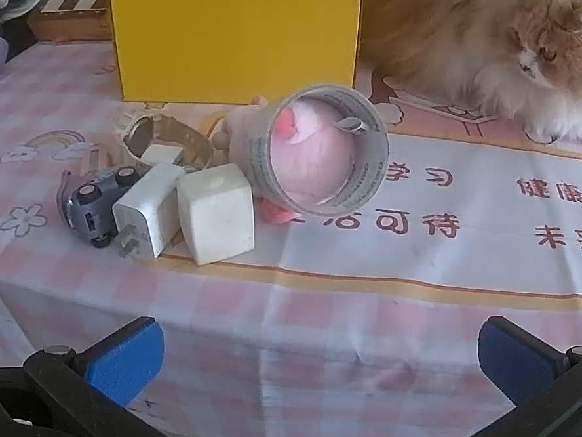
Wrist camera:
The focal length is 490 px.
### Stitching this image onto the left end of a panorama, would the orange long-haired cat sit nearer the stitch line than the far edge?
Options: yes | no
yes

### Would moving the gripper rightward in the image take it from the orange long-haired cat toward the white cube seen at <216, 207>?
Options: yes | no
no

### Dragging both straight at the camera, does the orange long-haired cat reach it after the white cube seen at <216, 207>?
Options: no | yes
yes

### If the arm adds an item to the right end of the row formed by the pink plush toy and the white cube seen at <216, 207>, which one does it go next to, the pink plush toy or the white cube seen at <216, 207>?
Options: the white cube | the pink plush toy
the pink plush toy

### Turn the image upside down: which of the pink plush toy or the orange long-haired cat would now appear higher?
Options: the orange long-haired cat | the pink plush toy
the pink plush toy

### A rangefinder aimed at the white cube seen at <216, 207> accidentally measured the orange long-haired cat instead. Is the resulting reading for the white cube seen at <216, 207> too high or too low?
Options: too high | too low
too high

